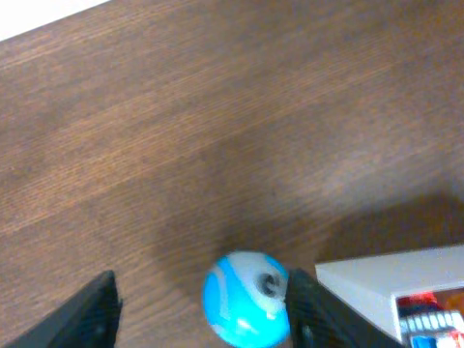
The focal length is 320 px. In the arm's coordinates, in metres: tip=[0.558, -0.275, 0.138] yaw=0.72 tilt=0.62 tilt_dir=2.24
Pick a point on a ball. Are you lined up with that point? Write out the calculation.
Ball: pixel (245, 288)
Where the gripper would land if lowered straight down: (197, 250)
Error right in the image ≈ 0.024 m
Error up in the image ≈ -0.013 m
Image right, in the arm's axes = (cos(yaw), sin(yaw)) = (cos(0.72), sin(0.72)) = (0.752, 0.659)
Image up, in the arm's axes = (-sin(yaw), cos(yaw)) = (-0.659, 0.752)
Move = error right × image right + error up × image up = 0.024 × (0.752, 0.659) + (-0.013) × (-0.659, 0.752) = (0.027, 0.006) m
New position = tip + move = (0.558, -0.275) + (0.027, 0.006) = (0.585, -0.269) m
Length of the move = √(0.027² + 0.006²) = 0.028 m
Lined up (within 0.02 m)? 0.028 ≥ 0.02, so no
